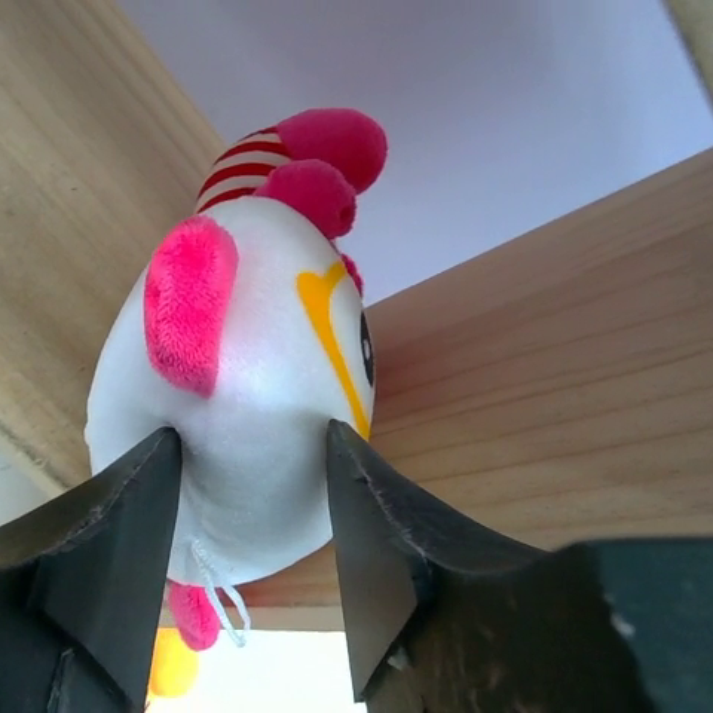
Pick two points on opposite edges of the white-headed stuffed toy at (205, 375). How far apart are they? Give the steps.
True size ~ 7.5 cm
Edges: (97, 370), (372, 384)
Size in pixels = sqrt((372 - 97)**2 + (384 - 370)**2) = 275 px
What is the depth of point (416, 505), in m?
0.090
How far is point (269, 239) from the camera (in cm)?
14.8
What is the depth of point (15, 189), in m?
0.223
